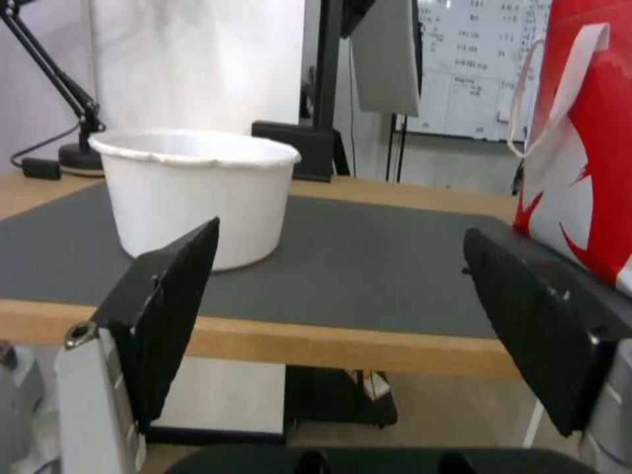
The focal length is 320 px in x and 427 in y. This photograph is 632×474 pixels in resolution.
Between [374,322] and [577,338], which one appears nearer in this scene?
[577,338]

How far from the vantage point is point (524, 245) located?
20.50 inches

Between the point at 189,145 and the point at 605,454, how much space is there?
0.50 m

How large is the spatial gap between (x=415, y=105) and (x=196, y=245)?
1.90 metres

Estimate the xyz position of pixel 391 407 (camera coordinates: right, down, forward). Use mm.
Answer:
(303, 515, 1284)

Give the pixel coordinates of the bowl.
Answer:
(197, 194)

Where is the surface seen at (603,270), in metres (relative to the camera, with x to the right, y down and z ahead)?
(0.369, 0.033, 0.408)

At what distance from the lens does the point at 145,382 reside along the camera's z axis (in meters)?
0.08

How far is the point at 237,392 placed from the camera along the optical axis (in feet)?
3.63

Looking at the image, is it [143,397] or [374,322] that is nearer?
[143,397]

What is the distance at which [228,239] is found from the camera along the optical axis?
0.34m

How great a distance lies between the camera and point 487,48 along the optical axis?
8.810ft

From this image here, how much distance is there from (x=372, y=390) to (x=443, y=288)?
1.02 meters

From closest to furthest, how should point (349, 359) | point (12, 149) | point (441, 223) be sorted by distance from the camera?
point (349, 359)
point (441, 223)
point (12, 149)

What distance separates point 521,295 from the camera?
0.318ft

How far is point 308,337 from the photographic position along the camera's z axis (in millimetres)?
289

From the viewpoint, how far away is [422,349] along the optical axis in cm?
29.3

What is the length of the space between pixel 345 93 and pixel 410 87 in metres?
1.17
